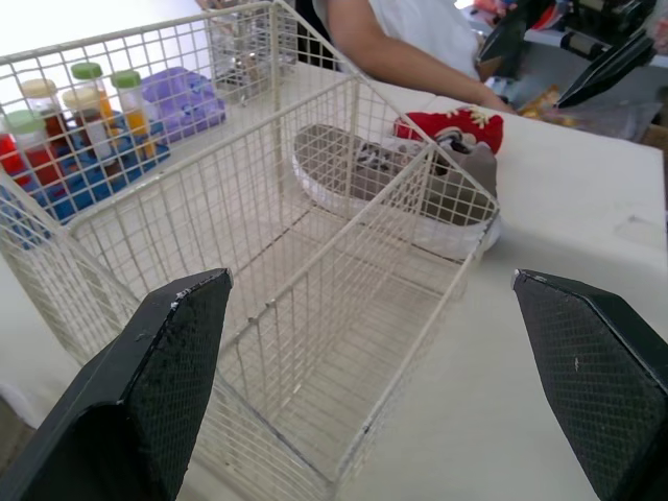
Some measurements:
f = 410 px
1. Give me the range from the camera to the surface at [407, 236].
40.1 cm from the camera.
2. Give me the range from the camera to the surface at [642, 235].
48.5 cm from the camera.
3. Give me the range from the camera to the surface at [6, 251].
21.2 cm from the camera.
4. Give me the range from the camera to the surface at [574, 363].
7.6 cm from the camera.
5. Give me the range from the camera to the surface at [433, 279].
40.6 cm from the camera.
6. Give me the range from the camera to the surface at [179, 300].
7.2 cm from the camera.
